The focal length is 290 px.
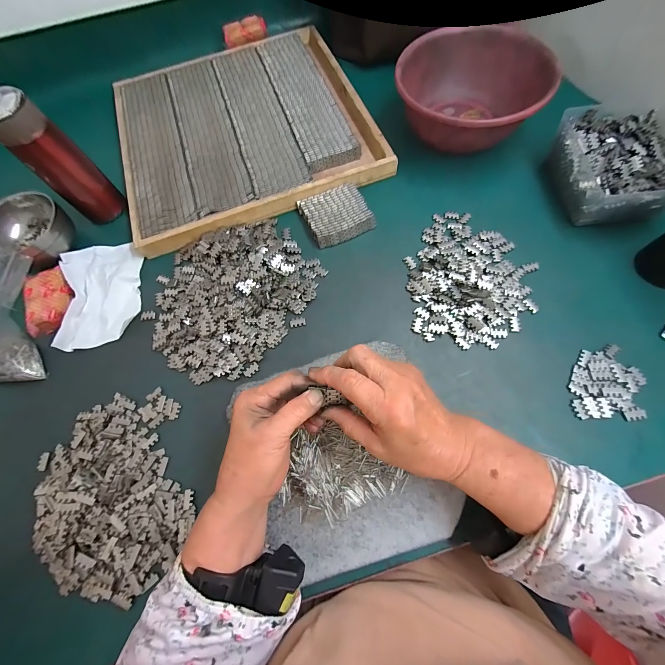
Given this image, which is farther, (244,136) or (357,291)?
(244,136)

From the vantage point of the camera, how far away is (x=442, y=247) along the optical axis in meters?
0.401

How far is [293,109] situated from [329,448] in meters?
0.536

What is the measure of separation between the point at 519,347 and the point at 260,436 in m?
0.309

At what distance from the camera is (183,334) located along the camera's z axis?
1.245ft

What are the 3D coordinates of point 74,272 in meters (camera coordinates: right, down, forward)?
(-0.378, -0.089, 0.428)

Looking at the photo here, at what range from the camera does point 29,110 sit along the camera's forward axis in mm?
342

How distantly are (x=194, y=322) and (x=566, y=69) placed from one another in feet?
2.356

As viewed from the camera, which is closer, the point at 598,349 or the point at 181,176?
the point at 598,349

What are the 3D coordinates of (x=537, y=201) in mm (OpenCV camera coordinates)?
(294, -188, 420)

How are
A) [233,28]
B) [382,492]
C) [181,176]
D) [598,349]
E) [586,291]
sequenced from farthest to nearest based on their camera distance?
1. [233,28]
2. [181,176]
3. [586,291]
4. [598,349]
5. [382,492]

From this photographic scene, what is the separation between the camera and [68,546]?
297 mm

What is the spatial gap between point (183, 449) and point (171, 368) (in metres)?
0.101

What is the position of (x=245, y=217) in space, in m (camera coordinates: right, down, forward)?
(-0.129, -0.170, 0.433)

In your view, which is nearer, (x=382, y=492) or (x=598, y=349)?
(x=382, y=492)

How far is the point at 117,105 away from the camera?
52.7 centimetres

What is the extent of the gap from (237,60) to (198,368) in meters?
0.591

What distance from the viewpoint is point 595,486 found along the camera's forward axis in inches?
8.75

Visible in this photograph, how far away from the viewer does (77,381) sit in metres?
0.398

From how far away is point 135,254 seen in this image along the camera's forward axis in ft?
1.432

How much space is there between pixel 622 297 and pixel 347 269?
34.7 cm

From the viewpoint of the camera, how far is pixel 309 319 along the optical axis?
38.3 cm

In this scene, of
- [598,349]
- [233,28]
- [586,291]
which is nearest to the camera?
[598,349]
